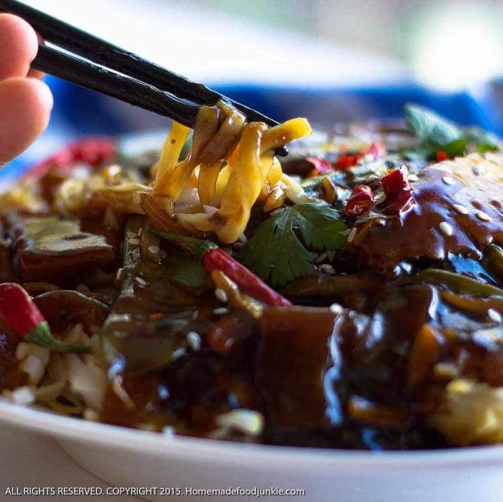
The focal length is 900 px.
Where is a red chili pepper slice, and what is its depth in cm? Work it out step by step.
Location: (227, 267)
Opposite edges: (151, 228), (289, 305)
Apparent size = √((289 − 151)² + (305 − 228)²) = 158 px
True size ≈ 4.0 cm
Depth = focal length × true size / apparent size = 900 × 4.0 / 158 = 22.8 cm
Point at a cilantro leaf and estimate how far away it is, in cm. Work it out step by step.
Location: (292, 241)
Opposite edges: (249, 267), (338, 214)
Apparent size = √((338 − 249)² + (267 − 214)²) = 104 px
True size ≈ 2.7 cm
Depth = focal length × true size / apparent size = 900 × 2.7 / 104 = 23.4 cm
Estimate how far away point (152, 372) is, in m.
0.22
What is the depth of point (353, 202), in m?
0.24
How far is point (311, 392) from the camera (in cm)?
20.9
